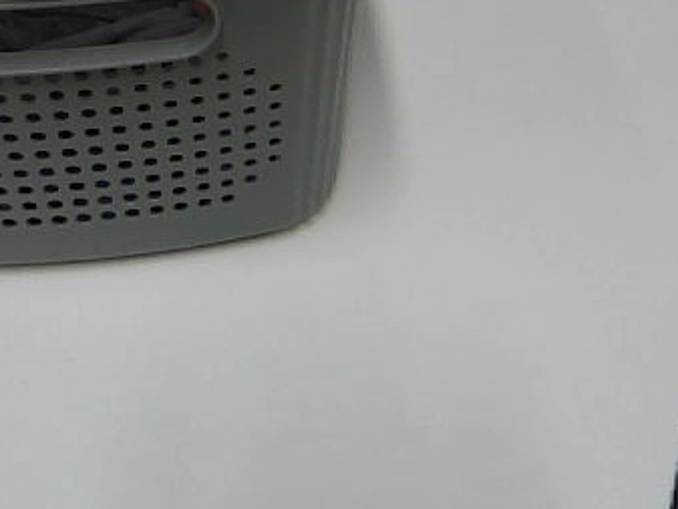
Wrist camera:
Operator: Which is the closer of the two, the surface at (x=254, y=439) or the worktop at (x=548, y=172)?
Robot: The surface at (x=254, y=439).
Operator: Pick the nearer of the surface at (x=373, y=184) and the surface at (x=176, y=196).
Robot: The surface at (x=176, y=196).
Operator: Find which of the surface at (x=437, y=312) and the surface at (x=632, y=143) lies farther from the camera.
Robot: The surface at (x=632, y=143).
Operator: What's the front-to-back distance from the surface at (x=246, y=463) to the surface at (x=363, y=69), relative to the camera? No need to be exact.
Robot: 149 millimeters.
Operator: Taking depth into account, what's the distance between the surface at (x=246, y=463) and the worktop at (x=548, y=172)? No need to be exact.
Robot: 215 millimeters.
